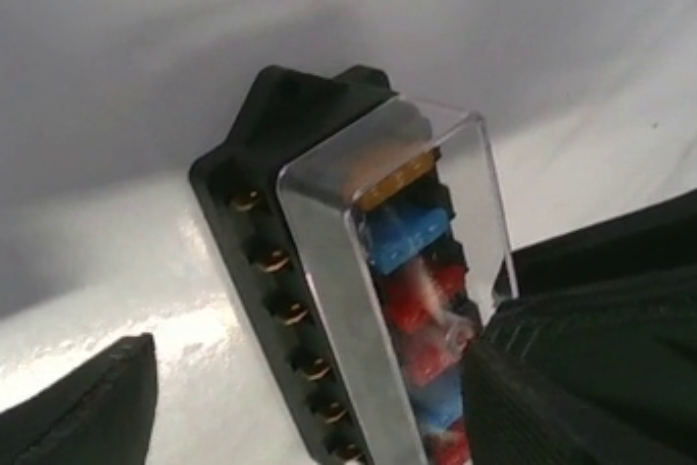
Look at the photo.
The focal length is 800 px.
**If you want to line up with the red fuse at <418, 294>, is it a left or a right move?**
Right.

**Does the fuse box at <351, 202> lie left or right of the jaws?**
Right.

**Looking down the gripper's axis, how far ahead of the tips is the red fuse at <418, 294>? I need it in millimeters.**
16mm.

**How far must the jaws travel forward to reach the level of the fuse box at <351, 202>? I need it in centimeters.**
2cm.

